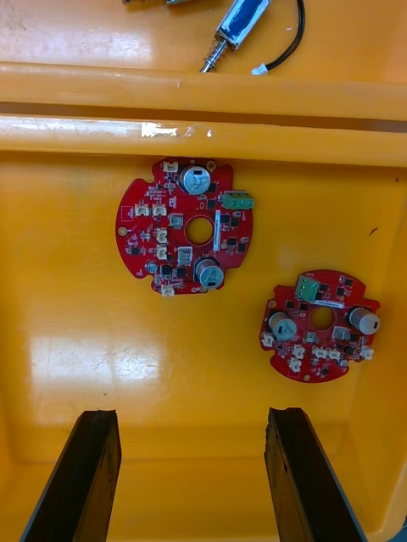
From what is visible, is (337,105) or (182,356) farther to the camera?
(182,356)

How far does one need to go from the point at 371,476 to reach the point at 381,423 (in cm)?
5.2

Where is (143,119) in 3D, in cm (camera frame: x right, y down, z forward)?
(-2.3, -6.3, 14.6)

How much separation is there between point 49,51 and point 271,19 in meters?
0.128

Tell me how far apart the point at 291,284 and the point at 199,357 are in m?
0.092

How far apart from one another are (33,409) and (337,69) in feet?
1.105

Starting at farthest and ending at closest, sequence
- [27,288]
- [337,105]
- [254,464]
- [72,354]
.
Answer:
[254,464]
[72,354]
[27,288]
[337,105]

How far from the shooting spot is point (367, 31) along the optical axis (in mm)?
193

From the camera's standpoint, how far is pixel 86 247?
229 millimetres

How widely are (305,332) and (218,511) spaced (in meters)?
0.167

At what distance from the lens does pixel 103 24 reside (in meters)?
0.185

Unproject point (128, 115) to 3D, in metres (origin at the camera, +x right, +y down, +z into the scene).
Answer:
(-0.029, -0.065, 0.146)

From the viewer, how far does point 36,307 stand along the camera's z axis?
9.60 inches

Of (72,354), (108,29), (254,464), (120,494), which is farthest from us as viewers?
(254,464)

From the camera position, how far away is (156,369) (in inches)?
10.57

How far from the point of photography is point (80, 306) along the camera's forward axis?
0.804ft

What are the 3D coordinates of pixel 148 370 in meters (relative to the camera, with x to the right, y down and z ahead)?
(-0.038, 0.087, 0.268)

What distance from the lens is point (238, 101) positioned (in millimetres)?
144

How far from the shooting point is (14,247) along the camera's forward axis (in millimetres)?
227

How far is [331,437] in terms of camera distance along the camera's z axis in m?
0.305

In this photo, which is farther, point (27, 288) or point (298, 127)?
point (27, 288)

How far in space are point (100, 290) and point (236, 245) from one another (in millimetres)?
103

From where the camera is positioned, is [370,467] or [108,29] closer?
[108,29]
